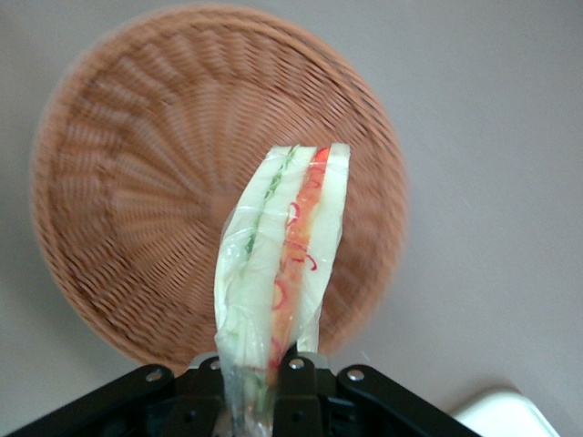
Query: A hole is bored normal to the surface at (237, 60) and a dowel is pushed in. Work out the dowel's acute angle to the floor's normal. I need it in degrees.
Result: 51
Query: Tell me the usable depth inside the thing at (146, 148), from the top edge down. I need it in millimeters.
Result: 46
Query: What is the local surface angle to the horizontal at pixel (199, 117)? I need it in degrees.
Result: 1
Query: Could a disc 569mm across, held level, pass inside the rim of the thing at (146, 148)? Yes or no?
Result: no
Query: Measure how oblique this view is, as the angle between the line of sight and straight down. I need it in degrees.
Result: 10
